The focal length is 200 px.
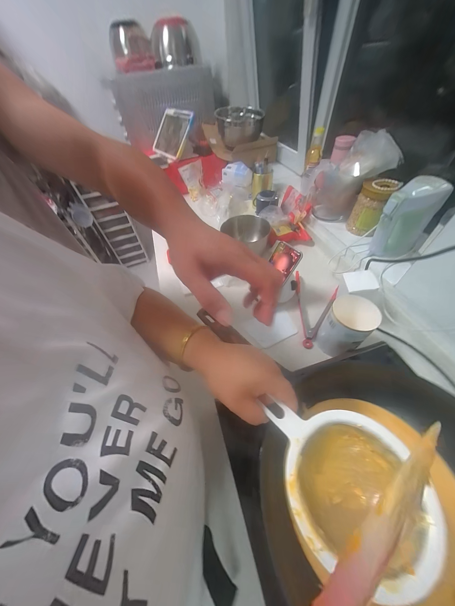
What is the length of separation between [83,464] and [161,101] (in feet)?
4.917

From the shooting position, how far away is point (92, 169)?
1.136ft

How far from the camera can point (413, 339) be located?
0.485 m

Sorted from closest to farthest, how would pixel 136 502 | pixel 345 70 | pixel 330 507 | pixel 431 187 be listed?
pixel 136 502 → pixel 330 507 → pixel 431 187 → pixel 345 70

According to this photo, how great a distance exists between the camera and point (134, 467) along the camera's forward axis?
6.75 inches

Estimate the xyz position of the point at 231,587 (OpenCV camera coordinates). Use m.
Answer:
(0.006, 0.391, 0.277)

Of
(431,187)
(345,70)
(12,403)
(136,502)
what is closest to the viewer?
(12,403)

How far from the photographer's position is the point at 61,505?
0.133m

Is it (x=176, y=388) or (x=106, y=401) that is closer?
(x=106, y=401)

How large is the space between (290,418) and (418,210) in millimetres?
596

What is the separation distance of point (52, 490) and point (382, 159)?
0.885 m

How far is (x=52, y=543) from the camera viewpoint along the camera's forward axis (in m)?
0.130

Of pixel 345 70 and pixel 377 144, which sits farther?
pixel 345 70

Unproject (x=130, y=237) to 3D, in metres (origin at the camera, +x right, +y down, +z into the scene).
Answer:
(-0.923, -0.625, 1.918)

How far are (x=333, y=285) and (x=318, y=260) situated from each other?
127 millimetres

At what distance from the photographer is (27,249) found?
18.6 centimetres

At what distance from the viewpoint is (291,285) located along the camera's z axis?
1.801 feet

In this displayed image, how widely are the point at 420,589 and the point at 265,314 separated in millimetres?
250

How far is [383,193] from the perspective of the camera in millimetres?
565

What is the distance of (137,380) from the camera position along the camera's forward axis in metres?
0.208

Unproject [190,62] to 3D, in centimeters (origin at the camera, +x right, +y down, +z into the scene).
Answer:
(-20.2, -131.4, 110.1)

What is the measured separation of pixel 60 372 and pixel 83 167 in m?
0.366
